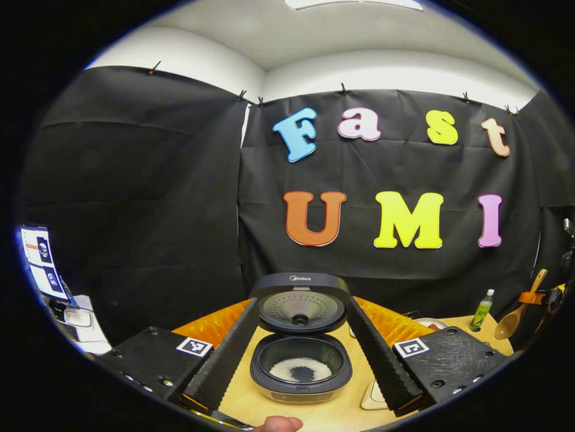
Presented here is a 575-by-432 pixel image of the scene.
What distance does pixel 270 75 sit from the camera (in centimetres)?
133.1

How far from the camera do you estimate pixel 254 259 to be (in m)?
1.04

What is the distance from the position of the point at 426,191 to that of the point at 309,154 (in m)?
0.63

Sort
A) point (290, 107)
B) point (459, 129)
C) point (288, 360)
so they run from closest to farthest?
point (288, 360)
point (459, 129)
point (290, 107)

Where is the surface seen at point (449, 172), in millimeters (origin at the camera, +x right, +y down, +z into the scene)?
(750, -241, 639)

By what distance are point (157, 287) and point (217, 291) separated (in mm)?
344

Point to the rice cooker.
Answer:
(300,366)

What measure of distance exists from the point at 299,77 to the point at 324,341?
6.144 ft

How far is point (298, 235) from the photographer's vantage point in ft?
3.14

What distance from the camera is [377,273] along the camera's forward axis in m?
0.80

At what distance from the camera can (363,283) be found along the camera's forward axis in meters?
0.82

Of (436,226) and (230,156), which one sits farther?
(230,156)

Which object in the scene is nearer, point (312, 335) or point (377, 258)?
point (312, 335)

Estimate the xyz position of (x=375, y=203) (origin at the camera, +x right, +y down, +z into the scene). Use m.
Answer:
(0.407, -0.070, 0.824)

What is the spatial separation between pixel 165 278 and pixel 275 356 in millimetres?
652

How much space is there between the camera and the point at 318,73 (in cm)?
113.4

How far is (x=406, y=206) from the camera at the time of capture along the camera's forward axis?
2.480ft

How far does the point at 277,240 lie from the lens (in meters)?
0.99
